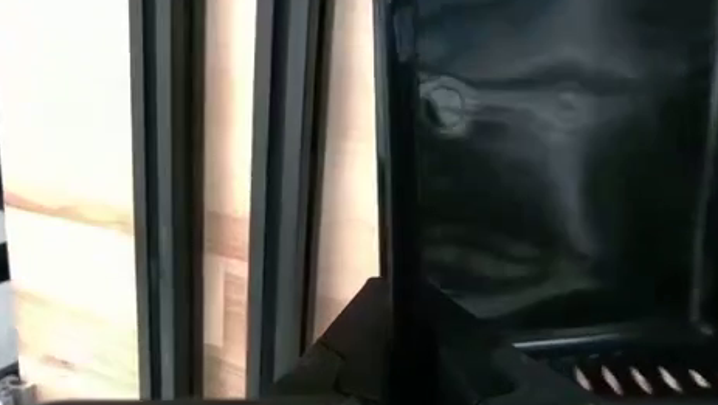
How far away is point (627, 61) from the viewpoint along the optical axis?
0.505 feet

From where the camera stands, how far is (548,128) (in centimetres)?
15.9

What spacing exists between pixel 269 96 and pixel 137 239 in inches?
3.47

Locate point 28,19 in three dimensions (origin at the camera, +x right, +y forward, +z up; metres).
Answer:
(-0.154, 0.230, 0.085)

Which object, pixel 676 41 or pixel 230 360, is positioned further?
pixel 230 360

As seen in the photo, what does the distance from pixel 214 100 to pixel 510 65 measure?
11.4cm

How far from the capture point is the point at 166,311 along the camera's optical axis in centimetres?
21.2

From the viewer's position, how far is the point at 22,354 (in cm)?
27.7

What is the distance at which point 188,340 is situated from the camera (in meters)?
0.220

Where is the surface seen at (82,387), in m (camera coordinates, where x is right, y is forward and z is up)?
(-0.148, 0.262, -0.099)

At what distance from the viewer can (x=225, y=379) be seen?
226mm

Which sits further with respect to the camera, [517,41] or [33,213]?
[33,213]

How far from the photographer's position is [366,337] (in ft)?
0.248

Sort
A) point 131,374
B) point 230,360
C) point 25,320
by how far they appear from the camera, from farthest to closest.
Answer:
point 25,320 → point 131,374 → point 230,360

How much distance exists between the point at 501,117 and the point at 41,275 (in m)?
0.245

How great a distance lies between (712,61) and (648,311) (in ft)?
0.263

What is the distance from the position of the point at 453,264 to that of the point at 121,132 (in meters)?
0.157

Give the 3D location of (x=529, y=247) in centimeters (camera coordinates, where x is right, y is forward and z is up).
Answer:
(5.6, 16.7, -1.5)

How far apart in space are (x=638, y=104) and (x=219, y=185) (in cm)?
15.5

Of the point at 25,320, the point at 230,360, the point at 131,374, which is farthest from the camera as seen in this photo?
the point at 25,320

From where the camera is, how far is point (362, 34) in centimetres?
17.7

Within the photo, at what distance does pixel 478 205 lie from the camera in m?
0.165

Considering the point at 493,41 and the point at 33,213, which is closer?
the point at 493,41
